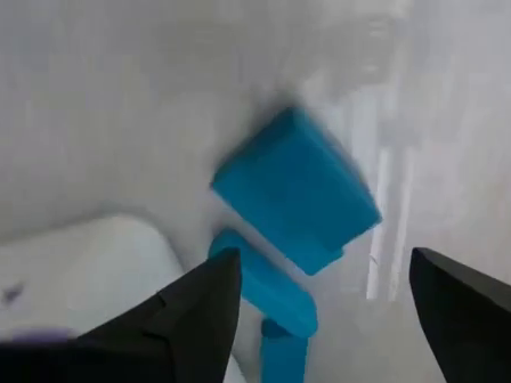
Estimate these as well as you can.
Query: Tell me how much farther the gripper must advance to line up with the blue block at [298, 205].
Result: about 62 mm
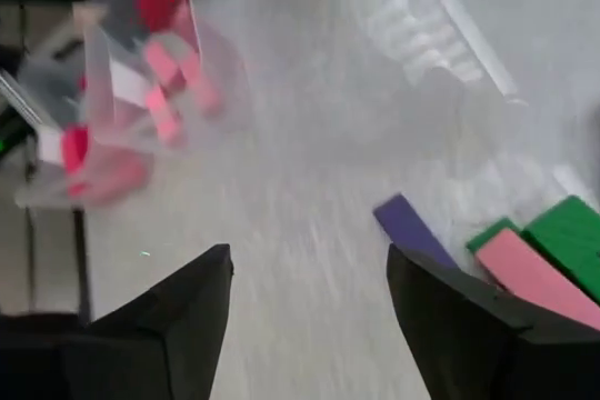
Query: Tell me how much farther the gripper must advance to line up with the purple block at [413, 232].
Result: about 127 mm
